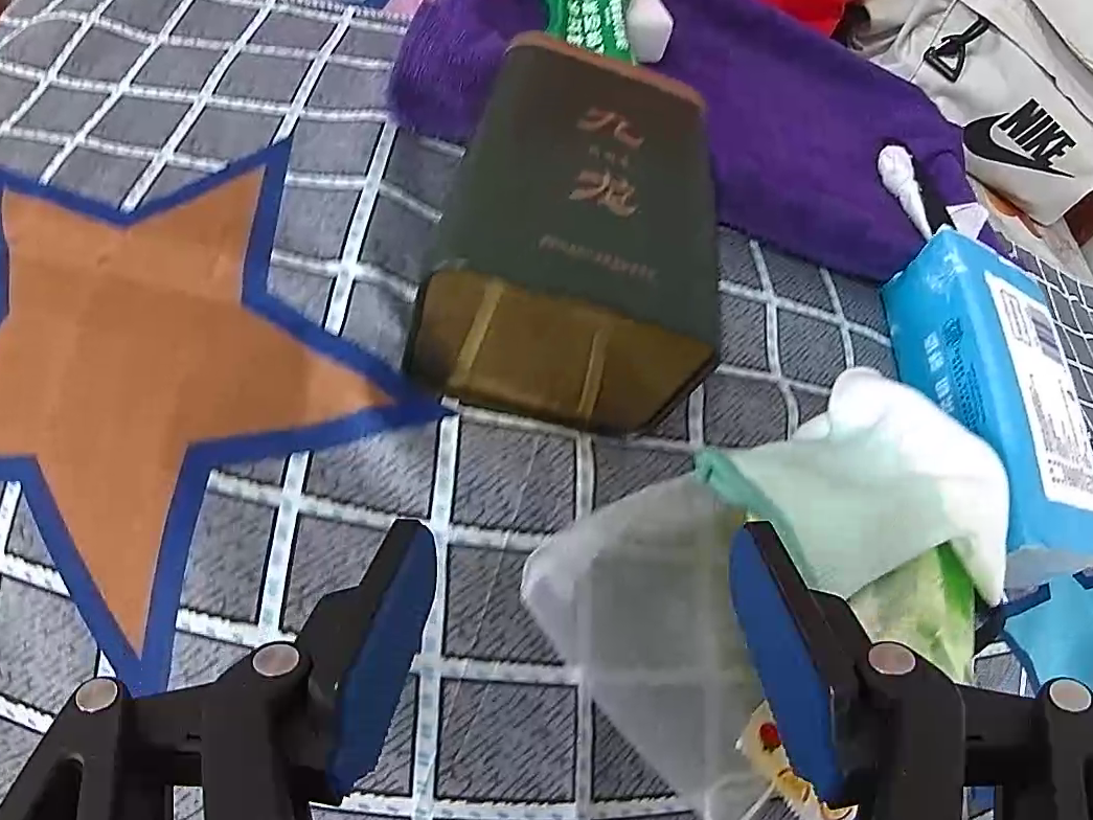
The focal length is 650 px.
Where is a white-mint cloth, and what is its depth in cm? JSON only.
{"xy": [897, 482], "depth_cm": 17.6}
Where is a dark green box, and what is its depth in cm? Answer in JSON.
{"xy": [573, 242], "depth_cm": 16.1}
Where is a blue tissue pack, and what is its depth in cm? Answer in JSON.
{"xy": [1002, 378], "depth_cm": 22.3}
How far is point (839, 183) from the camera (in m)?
0.346
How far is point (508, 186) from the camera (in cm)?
16.4
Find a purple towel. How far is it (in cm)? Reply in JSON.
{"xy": [761, 95], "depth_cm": 36.5}
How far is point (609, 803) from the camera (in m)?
0.148
